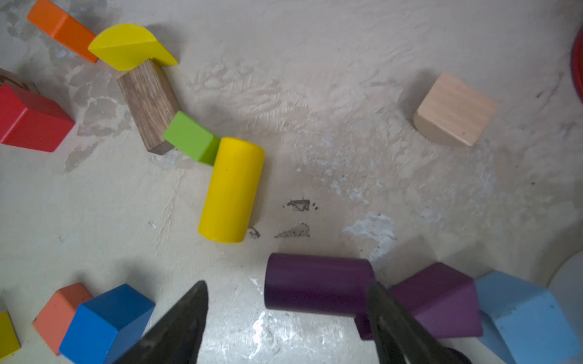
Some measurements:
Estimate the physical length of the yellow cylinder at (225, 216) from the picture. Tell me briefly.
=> I'd say 5.8cm.
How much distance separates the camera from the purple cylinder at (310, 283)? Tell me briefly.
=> The camera is 11.4cm from the purple cylinder at (310, 283).
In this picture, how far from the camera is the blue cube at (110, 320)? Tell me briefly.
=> 12.4cm.
